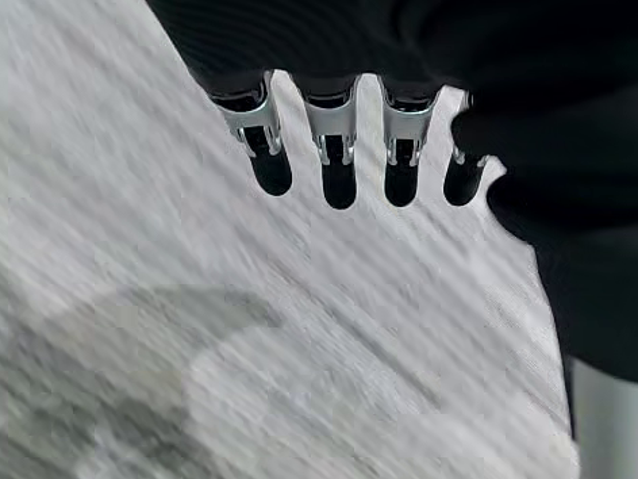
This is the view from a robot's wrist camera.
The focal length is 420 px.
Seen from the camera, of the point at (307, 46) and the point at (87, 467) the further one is the point at (87, 467).
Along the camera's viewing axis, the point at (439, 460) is 33.3 centimeters out.
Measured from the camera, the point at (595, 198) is 5.2 centimeters away.
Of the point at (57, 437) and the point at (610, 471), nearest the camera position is the point at (610, 471).
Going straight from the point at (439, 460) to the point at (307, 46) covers 34.9 centimeters.
